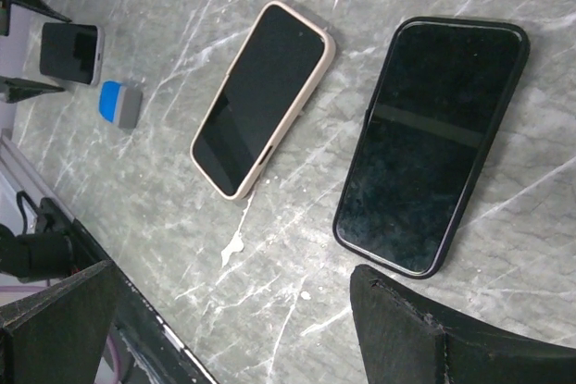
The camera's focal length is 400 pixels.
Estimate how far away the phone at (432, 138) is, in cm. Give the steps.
Physical span ≈ 7.7 cm
Endpoints: (366, 111), (484, 160)
Span in pixels = √((484 - 366)² + (160 - 111)²) = 128 px
Distance = focal length · physical span / span in pixels = 400 · 7.7 / 128 = 24.1 cm
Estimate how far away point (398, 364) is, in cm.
10.0
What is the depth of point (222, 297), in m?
0.373
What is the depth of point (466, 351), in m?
0.070
